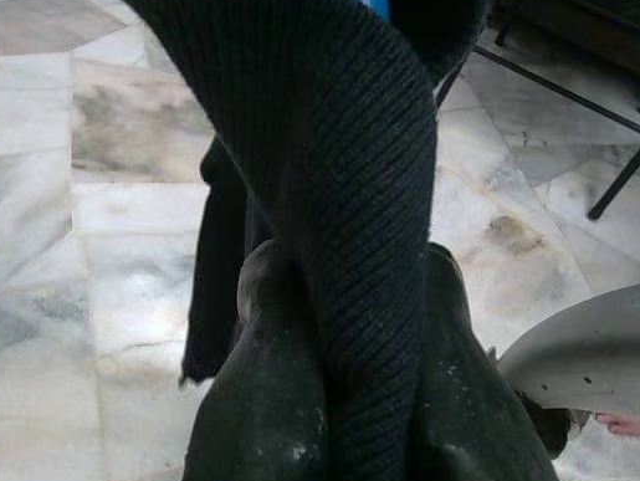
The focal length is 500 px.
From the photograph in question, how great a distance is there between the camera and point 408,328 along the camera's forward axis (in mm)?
58

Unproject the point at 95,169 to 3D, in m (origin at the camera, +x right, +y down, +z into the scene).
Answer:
(-0.427, -0.134, 0.941)

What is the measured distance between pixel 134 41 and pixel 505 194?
90.1 cm

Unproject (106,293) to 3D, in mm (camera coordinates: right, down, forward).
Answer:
(-353, 89, 810)

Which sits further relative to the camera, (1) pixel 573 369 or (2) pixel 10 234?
(2) pixel 10 234

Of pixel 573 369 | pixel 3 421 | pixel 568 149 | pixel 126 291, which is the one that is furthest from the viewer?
pixel 568 149

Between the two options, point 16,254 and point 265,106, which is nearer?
point 265,106

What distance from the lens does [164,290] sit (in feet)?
2.723

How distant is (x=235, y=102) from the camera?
0.063m

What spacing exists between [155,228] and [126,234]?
0.053m

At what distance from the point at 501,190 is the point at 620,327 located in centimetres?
80.6

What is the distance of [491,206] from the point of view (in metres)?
1.050

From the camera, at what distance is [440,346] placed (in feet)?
0.197

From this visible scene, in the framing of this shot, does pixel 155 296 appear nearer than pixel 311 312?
No

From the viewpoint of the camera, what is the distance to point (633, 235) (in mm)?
1065

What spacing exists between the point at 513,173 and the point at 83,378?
944 mm

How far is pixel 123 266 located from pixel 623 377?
0.748 m

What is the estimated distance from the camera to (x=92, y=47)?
1124 millimetres

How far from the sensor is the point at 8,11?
115.6 centimetres

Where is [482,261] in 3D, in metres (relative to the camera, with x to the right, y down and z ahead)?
(0.315, 0.042, 0.966)

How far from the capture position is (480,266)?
3.145 ft

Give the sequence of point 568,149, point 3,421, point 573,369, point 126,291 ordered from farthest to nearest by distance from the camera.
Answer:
point 568,149
point 126,291
point 3,421
point 573,369

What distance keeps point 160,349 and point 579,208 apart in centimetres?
90.4
